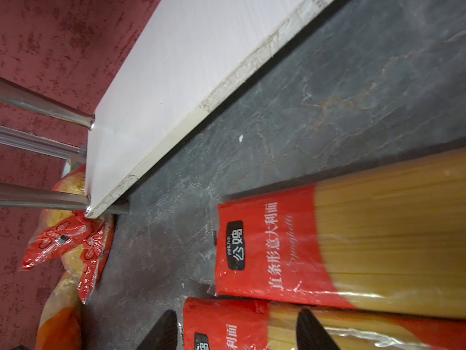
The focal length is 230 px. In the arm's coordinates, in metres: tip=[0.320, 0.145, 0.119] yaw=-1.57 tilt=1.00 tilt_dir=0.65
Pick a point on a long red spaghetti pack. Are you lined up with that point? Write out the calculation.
Long red spaghetti pack: at (427, 236)
Spot straight below the gripper: (315, 299)
Offset right in the picture ≈ 0.065 m
Offset up in the picture ≈ 0.035 m
Picture right, in the arm's axes = (cos(yaw), sin(yaw)) = (cos(-1.57), sin(-1.57)) = (0.001, -1.000)
Picture up, in the arm's axes = (-sin(yaw), cos(yaw)) = (1.000, 0.001)
Move = offset right × picture right + offset up × picture up = 0.065 × (0.001, -1.000) + 0.035 × (1.000, 0.001) = (0.035, -0.065) m
Target = tip + move = (0.320, 0.145) + (0.035, -0.065) = (0.355, 0.080) m
Distance to move = √(0.035² + (-0.065)²) = 0.074 m
Lined up (within 0.02 m)? 0.074 ≥ 0.02, so no
